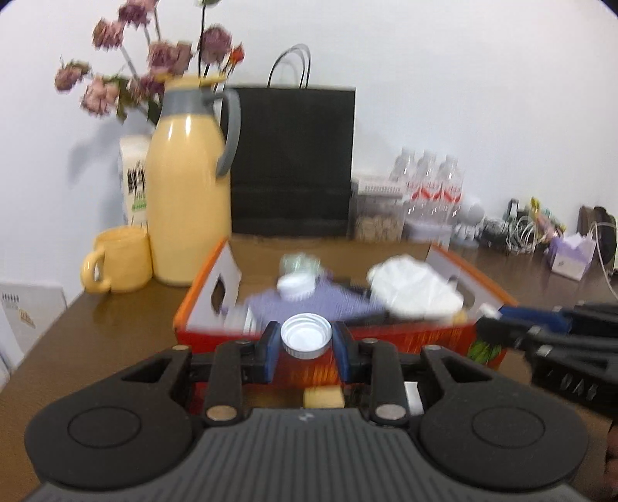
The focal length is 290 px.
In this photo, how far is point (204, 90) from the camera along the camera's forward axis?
34.9 cm

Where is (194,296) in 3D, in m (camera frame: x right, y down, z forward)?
(-0.102, 0.035, 0.246)

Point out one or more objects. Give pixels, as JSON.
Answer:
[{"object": "white bottle cap", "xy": [306, 335]}]

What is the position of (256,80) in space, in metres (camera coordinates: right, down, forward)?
(-0.113, -0.390, 0.543)

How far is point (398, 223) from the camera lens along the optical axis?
56.4cm

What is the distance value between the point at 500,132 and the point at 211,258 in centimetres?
82.9

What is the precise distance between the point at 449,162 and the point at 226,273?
59.1 centimetres

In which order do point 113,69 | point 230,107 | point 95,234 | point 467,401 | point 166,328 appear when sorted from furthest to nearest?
point 95,234 > point 113,69 > point 230,107 > point 166,328 > point 467,401

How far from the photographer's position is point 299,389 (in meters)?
0.229

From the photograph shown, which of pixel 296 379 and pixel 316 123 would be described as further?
pixel 316 123

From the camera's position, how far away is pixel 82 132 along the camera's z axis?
1.672ft

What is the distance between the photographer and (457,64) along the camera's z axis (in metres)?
0.564

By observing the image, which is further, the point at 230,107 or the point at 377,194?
the point at 377,194

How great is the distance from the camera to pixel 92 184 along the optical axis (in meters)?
0.560

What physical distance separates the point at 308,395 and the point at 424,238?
46.3 centimetres

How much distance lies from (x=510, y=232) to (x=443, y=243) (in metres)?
0.291

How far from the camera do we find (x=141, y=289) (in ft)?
1.265

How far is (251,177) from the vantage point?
1.708ft
